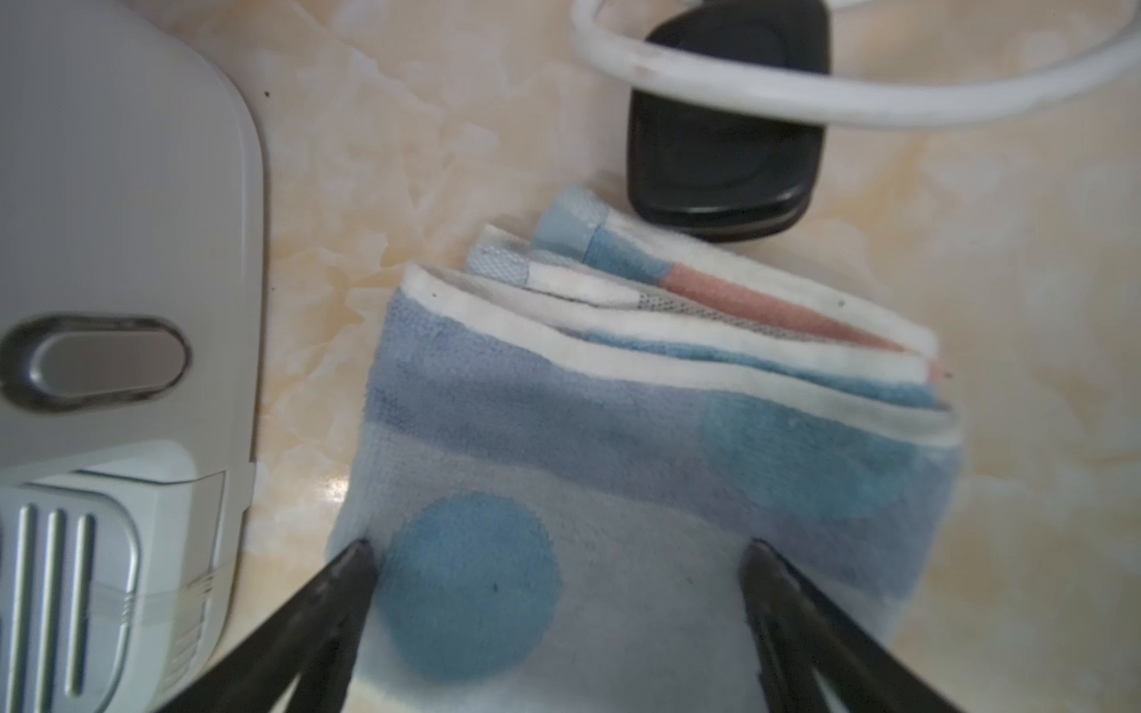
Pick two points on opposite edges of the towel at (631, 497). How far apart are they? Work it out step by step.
Physical size ≈ 13.5 cm
Endpoints: (366, 399), (906, 600)
Apparent size = √((906 - 366)² + (600 - 399)²) = 576 px
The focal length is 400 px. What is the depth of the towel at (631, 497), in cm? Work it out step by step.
Depth = focal length × physical size / apparent size = 400 × 13.5 / 576 = 9.4 cm
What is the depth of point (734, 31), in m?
0.087
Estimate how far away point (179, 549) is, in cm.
11.2
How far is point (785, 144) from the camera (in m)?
0.086
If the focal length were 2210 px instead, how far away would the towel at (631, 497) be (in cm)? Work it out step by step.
Depth = focal length × physical size / apparent size = 2210 × 13.5 / 576 = 51.8 cm
